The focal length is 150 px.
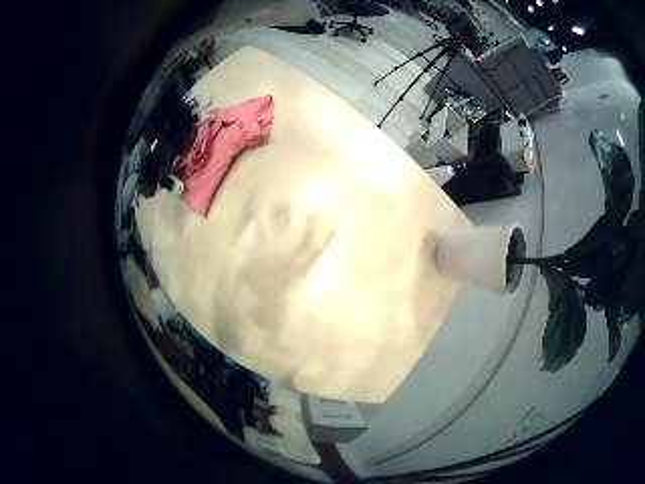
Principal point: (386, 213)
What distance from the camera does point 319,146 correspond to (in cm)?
32.1

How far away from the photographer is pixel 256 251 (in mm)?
244

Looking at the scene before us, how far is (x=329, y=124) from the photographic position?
1.097 feet

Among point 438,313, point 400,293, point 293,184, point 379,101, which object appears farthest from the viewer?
point 379,101

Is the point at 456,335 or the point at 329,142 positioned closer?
the point at 329,142

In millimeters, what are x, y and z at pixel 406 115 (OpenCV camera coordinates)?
(208, -1031, 1427)

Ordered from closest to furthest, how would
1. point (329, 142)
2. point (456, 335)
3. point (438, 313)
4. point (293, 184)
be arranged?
1. point (293, 184)
2. point (329, 142)
3. point (438, 313)
4. point (456, 335)

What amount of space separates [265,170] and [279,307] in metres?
0.297

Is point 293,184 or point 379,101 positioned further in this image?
point 379,101

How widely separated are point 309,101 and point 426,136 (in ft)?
3.774

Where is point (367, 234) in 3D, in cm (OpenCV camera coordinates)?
(-4.4, 5.2, 35.2)

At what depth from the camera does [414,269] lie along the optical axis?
0.397 m

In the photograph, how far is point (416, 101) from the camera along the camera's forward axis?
152.7 centimetres

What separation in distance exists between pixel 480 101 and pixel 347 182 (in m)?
2.083

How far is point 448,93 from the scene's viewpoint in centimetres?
142.7

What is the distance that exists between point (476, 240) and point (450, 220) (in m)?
0.157

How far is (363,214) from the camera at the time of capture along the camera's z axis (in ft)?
1.158

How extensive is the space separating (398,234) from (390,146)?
246mm

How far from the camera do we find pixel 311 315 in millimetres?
274

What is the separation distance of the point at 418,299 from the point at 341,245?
0.885ft

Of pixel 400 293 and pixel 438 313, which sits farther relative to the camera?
pixel 438 313

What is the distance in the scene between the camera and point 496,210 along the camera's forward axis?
1.033m

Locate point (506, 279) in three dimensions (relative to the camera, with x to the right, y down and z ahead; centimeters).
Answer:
(32.6, 17.9, 31.8)
